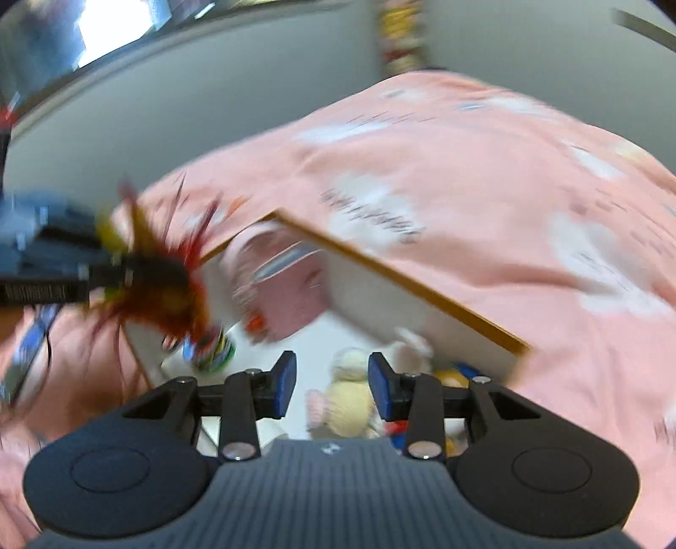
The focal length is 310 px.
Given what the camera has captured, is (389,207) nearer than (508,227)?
No

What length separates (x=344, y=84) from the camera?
161.7 centimetres

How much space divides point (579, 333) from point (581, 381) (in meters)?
0.059

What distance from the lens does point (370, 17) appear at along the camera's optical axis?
142.6 centimetres

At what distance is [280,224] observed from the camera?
32.9cm

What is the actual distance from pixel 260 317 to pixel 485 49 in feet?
6.150

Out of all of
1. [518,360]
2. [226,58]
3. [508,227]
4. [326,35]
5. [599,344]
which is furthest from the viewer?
[326,35]

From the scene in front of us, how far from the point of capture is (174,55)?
938 mm

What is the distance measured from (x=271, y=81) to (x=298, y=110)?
24.1 cm

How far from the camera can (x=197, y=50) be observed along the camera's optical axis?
3.261 feet

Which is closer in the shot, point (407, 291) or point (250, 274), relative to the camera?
point (407, 291)

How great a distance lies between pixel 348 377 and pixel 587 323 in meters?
0.283

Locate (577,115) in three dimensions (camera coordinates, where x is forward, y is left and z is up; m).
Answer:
(1.094, -1.270, 0.889)

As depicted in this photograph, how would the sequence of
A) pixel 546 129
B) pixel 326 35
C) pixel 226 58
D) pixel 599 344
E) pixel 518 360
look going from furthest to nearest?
pixel 326 35 → pixel 226 58 → pixel 546 129 → pixel 599 344 → pixel 518 360

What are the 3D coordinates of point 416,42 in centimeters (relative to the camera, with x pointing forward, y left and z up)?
(146.4, -50.6, 149.8)

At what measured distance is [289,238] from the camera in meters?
0.316

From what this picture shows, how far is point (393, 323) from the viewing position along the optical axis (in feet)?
1.011

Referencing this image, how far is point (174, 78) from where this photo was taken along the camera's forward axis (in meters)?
0.999

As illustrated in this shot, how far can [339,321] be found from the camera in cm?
36.3

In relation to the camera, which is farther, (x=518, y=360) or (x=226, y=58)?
(x=226, y=58)

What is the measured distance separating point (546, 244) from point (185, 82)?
1.419 metres

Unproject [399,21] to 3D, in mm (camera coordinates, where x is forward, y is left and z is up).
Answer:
(1336, -380, 1546)

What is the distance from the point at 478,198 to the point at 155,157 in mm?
1305
